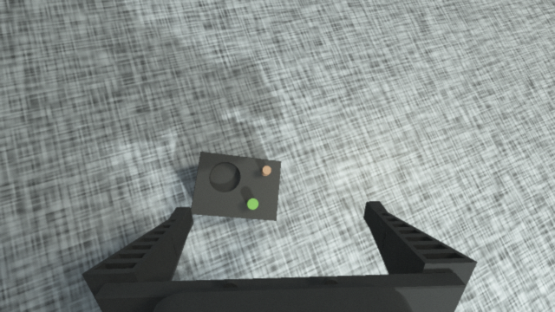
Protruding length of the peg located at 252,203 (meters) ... 0.009
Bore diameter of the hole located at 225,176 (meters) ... 0.023
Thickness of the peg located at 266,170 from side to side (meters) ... 0.006
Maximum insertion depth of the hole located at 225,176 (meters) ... 0.007
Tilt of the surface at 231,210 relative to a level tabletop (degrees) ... 0
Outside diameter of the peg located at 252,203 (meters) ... 0.008
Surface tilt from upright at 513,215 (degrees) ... 90
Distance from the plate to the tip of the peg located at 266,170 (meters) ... 0.010
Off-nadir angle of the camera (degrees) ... 16
